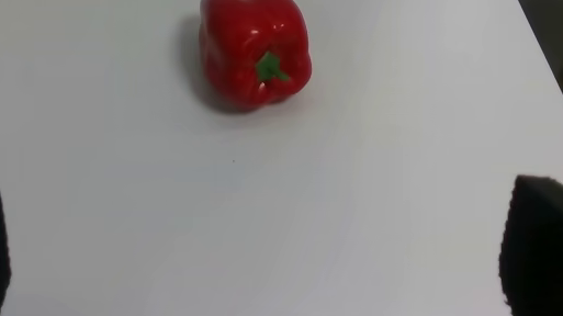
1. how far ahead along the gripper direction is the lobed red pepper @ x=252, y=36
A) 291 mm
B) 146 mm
A) 291 mm
